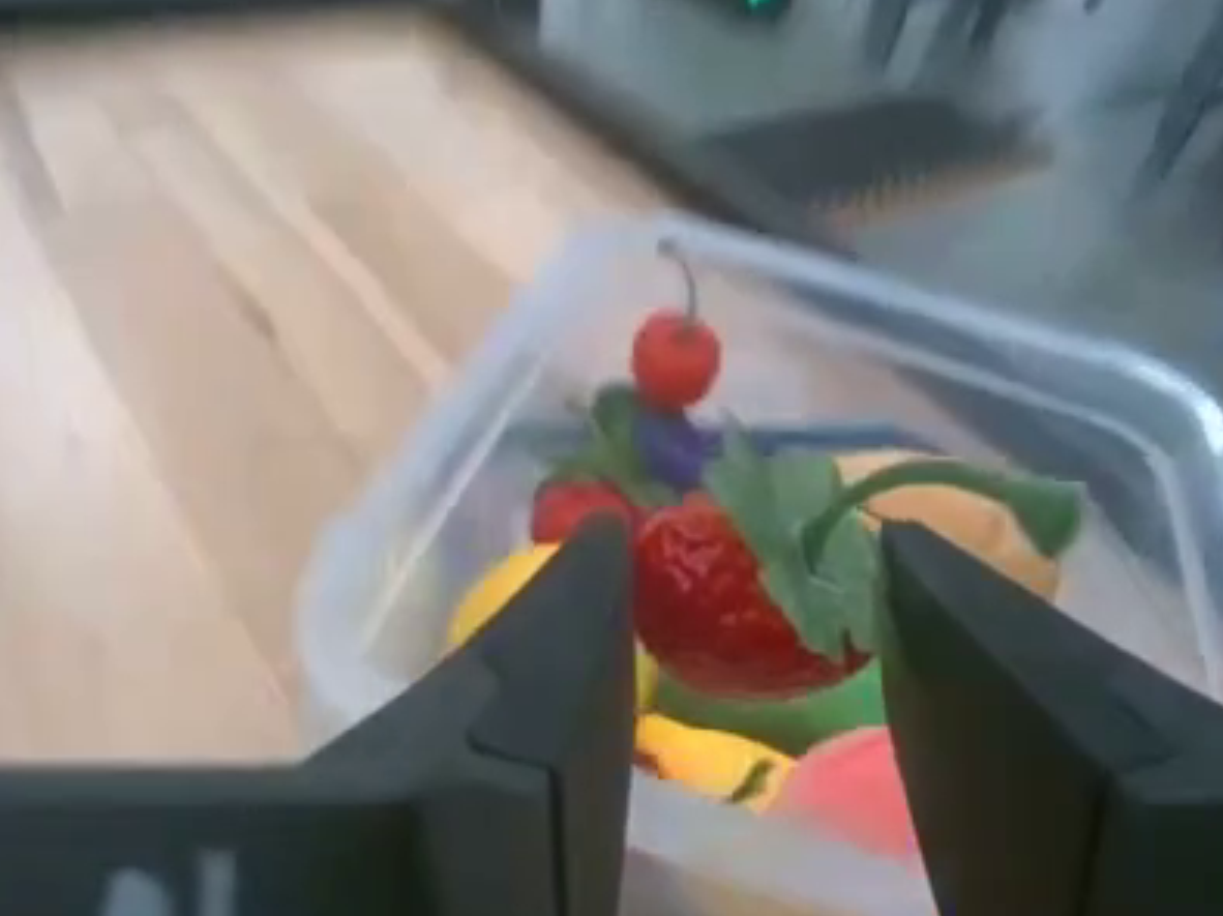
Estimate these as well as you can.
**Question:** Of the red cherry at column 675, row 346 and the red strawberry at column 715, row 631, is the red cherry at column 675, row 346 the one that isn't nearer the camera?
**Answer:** yes

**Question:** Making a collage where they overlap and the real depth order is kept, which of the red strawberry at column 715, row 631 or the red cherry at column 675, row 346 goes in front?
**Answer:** the red strawberry

